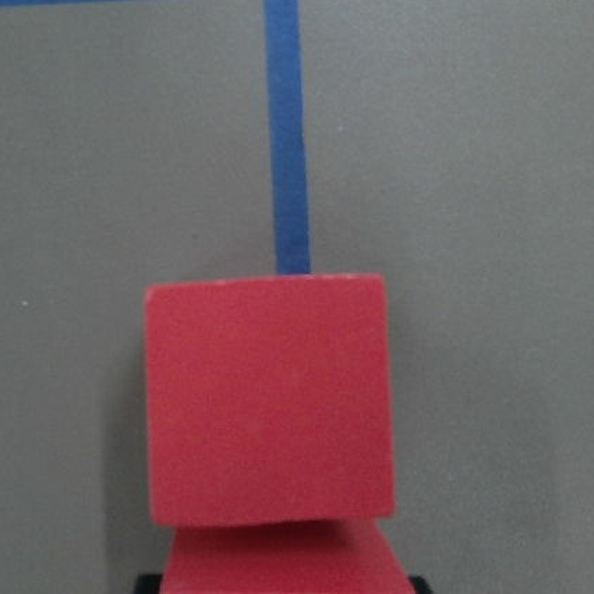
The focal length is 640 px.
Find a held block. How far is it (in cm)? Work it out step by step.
Location: (280, 562)
Opposite edges: (170, 557), (393, 557)
Size in the image = 393 − 170 = 223 px
True size ≈ 4.9 cm
Distance from the camera = focal length × true size ÷ size in the image = 640 × 4.9 ÷ 223 = 14.1 cm
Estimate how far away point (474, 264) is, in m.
0.18
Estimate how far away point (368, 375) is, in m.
0.13
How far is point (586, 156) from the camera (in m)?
0.18
